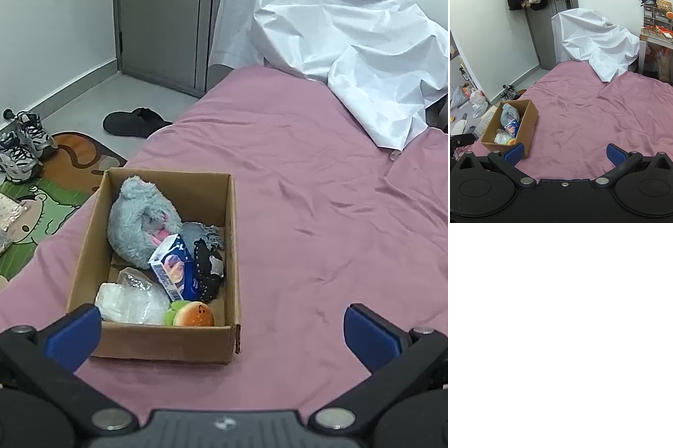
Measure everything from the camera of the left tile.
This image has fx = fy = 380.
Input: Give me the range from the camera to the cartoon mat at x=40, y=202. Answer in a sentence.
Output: The cartoon mat at x=40, y=202 lies at roughly 111.9cm from the camera.
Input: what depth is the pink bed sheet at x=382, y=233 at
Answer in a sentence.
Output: The image puts the pink bed sheet at x=382, y=233 at a depth of 51.1cm.
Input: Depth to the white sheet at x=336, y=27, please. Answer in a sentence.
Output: The white sheet at x=336, y=27 appears at a camera distance of 85.1cm.
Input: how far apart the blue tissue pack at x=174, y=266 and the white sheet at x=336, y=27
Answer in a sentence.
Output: Measured in 3D, the distance from the blue tissue pack at x=174, y=266 to the white sheet at x=336, y=27 is 78.9cm.
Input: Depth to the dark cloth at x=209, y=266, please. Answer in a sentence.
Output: The camera is separated from the dark cloth at x=209, y=266 by 42.0cm.
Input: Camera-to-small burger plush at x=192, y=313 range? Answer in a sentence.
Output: From the lens, the small burger plush at x=192, y=313 is about 36.8cm away.
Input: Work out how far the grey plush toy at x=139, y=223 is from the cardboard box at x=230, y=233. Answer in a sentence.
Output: The 3D distance between the grey plush toy at x=139, y=223 and the cardboard box at x=230, y=233 comes to 10.3cm.
